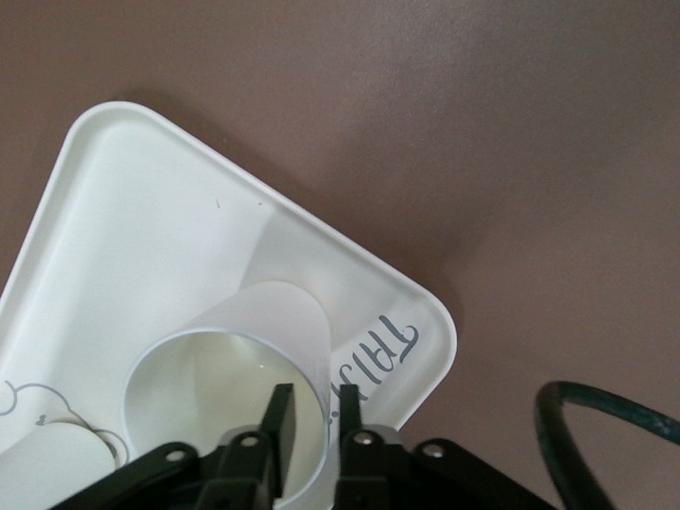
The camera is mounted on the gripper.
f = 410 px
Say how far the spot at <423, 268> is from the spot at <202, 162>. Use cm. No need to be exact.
12
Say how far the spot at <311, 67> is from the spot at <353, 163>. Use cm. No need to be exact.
5
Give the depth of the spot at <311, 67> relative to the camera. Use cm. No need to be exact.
19
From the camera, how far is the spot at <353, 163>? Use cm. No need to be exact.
20
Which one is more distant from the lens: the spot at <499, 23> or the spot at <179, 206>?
spot at <179, 206>
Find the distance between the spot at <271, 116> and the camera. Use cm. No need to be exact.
20
